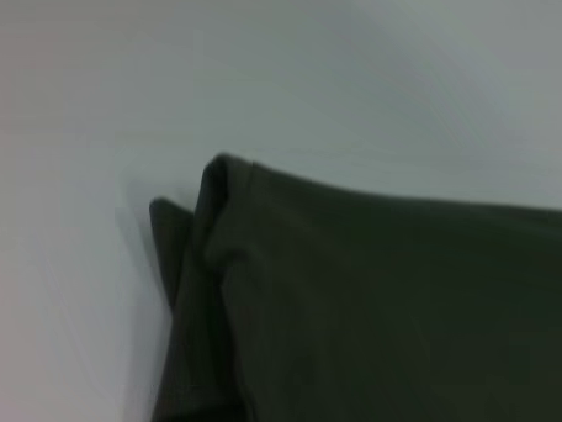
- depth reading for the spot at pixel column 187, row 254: 0.321 meters
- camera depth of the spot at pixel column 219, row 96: 0.454 meters
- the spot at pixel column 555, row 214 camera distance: 0.468 meters
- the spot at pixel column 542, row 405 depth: 0.318 meters
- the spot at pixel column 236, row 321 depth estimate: 0.296 meters
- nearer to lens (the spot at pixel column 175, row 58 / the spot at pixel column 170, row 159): the spot at pixel column 170, row 159
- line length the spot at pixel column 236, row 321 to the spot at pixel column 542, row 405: 0.134 meters
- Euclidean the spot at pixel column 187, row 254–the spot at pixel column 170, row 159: 0.075 meters
